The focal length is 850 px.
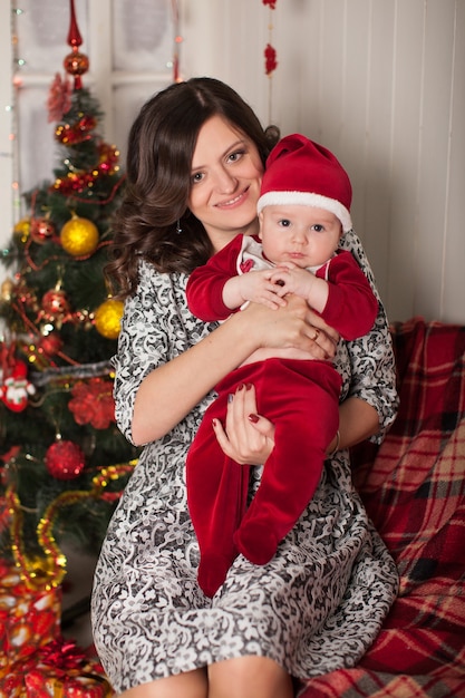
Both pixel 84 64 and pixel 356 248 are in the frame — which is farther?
pixel 84 64

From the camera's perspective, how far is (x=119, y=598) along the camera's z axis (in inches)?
62.5

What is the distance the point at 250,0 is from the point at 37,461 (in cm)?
177

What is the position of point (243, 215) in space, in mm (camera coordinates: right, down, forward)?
(25, -302, 1928)

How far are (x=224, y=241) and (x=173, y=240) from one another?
0.13m

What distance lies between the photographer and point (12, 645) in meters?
2.29

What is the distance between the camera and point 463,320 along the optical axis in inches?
91.9

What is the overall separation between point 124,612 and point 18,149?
7.73ft

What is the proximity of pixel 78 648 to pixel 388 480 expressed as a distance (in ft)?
3.24

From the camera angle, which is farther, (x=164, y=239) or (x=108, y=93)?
(x=108, y=93)

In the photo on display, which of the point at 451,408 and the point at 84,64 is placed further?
the point at 84,64

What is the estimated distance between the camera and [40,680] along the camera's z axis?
6.77 ft

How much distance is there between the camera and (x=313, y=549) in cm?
163

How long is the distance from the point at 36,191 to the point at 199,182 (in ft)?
3.55

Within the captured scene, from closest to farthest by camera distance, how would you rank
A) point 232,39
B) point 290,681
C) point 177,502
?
point 290,681
point 177,502
point 232,39

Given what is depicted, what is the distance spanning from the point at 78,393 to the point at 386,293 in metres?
1.00

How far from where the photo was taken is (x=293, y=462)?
150cm

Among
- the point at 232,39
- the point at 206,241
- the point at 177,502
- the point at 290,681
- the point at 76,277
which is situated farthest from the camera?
the point at 232,39

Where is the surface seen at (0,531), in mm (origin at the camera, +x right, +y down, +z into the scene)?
(-776, 610, 2848)

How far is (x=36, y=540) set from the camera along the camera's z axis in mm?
2842

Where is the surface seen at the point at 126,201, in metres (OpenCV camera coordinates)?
(-0.26, -0.37, 2.11)

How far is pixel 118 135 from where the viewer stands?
3.46 m

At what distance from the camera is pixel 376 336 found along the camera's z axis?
187 cm
